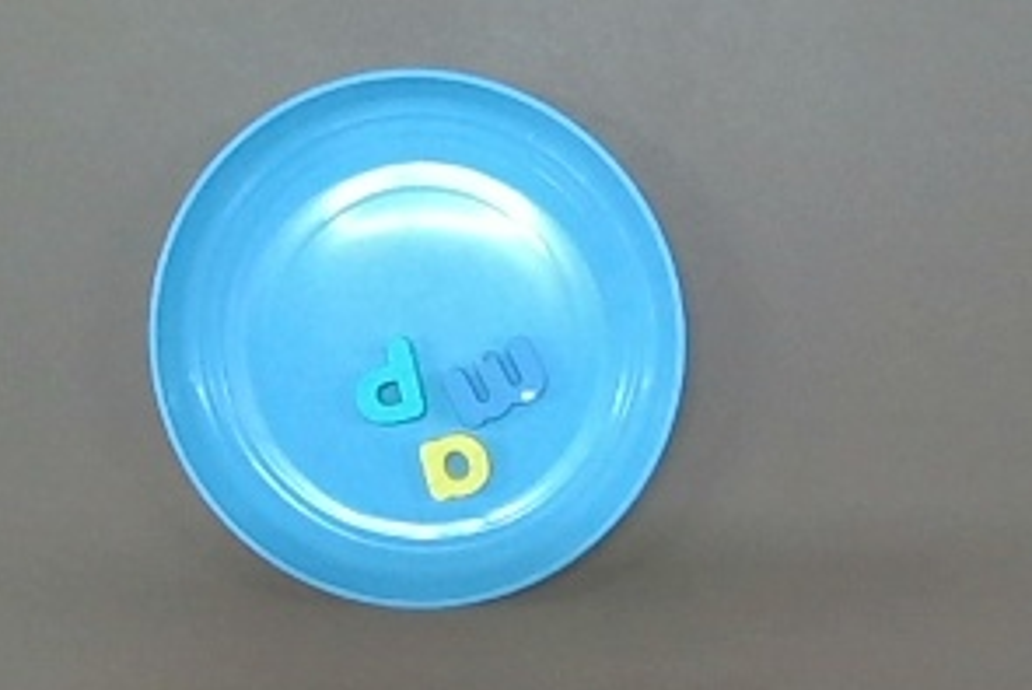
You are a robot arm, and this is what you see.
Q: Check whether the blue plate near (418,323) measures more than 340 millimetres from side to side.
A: No
